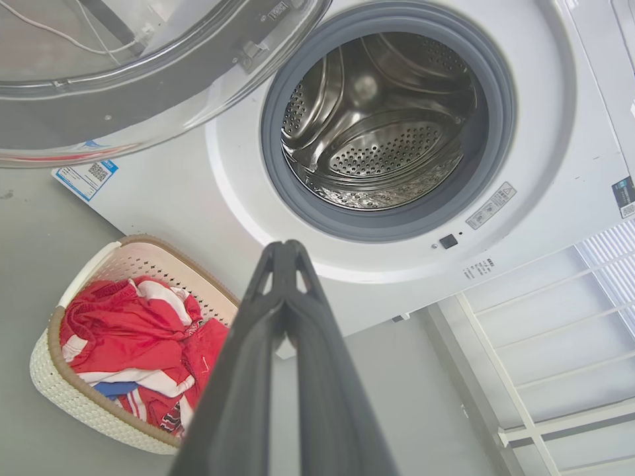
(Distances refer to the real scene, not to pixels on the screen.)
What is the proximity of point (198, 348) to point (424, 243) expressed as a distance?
420mm

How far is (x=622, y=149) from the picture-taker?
1.394 feet

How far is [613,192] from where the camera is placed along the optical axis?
1.500 feet

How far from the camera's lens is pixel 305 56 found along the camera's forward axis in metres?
0.397

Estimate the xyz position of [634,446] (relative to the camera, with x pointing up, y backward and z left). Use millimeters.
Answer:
(-823, -1273, -1249)

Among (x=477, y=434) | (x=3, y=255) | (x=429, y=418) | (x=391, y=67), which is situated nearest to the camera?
(x=3, y=255)

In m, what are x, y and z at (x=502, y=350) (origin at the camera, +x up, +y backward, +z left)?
(-0.543, -1.606, -0.885)

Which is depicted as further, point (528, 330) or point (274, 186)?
point (528, 330)

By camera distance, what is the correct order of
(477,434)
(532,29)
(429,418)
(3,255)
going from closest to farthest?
1. (532,29)
2. (3,255)
3. (429,418)
4. (477,434)

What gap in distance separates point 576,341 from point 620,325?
17.3cm

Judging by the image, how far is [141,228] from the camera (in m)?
0.568

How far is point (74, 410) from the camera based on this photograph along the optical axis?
374mm

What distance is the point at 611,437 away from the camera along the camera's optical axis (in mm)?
1318

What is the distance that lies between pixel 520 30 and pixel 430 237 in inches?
11.92

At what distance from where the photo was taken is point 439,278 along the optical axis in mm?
574

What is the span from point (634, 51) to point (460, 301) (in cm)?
154.9

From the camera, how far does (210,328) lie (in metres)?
0.575

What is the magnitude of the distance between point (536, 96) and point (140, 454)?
737mm

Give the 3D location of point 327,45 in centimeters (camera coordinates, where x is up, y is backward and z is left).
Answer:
(23.7, -39.1, -1.1)

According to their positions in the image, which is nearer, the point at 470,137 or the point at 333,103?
the point at 470,137

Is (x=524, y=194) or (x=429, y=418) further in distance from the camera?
(x=429, y=418)

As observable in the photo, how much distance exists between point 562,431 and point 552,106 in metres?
1.593

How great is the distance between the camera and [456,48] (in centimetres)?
38.7
